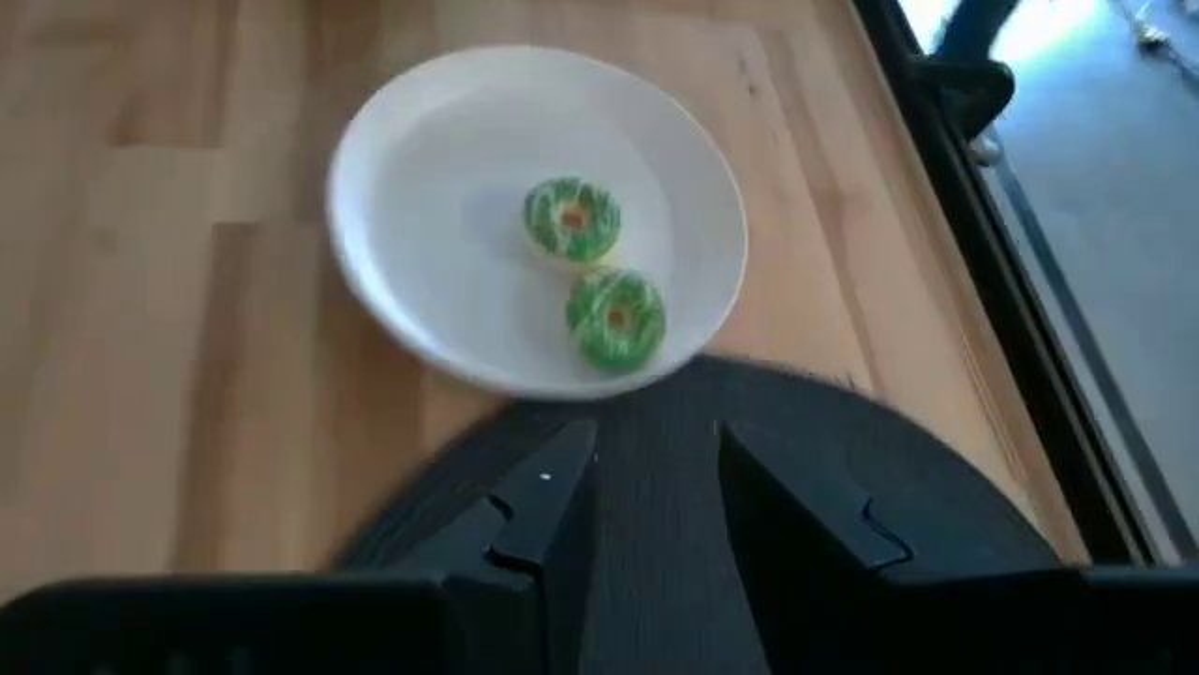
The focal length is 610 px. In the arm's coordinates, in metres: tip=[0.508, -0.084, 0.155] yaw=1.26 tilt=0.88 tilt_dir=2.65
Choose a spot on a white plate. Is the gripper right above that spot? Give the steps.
White plate: pixel (501, 119)
Spot straight below the gripper: (553, 569)
Error right in the image ≈ -0.041 m
Error up in the image ≈ 0.219 m
Image right, in the arm's axes = (cos(yaw), sin(yaw)) = (cos(1.26), sin(1.26)) = (0.306, 0.952)
Image up, in the arm's axes = (-sin(yaw), cos(yaw)) = (-0.952, 0.306)
Move = error right · image right + error up · image up = -0.041 · (0.306, 0.952) + 0.219 · (-0.952, 0.306) = (-0.221, 0.028) m
Goal = tip + move = (0.508, -0.084) + (-0.221, 0.028) = (0.287, -0.056) m
Distance to move = √((-0.221)² + 0.028²) = 0.223 m
Lined up (within 0.02 m)? 0.223 ≥ 0.02, so no
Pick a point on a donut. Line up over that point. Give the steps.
Donut: pixel (613, 306)
Spot straight below the gripper: (553, 569)
Error right in the image ≈ 0.019 m
Error up in the image ≈ 0.109 m
Image right, in the arm's axes = (cos(yaw), sin(yaw)) = (cos(1.26), sin(1.26)) = (0.306, 0.952)
Image up, in the arm's axes = (-sin(yaw), cos(yaw)) = (-0.952, 0.306)
Move = error right · image right + error up · image up = 0.019 · (0.306, 0.952) + 0.109 · (-0.952, 0.306) = (-0.098, 0.051) m
Goal = tip + move = (0.508, -0.084) + (-0.098, 0.051) = (0.410, -0.033) m
Distance to move = √((-0.098)² + 0.051²) = 0.110 m
Already lined up (within 0.02 m)? 0.110 ≥ 0.02, so no
